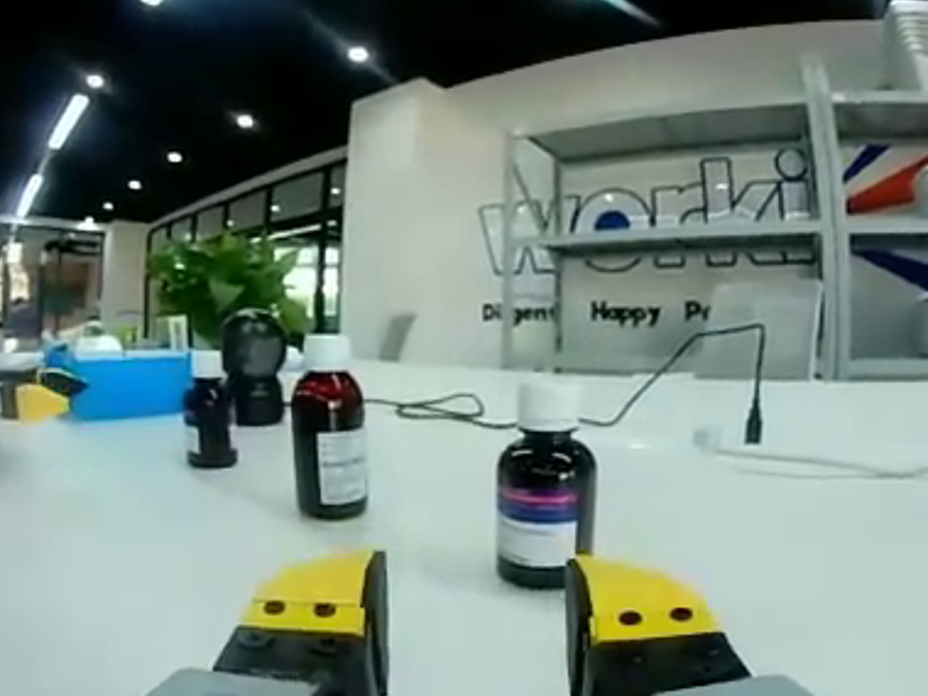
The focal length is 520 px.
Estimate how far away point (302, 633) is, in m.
0.068
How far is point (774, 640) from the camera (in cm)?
15.1
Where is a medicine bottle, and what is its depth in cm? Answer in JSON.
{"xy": [544, 486], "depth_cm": 21.7}
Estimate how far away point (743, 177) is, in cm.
240.8
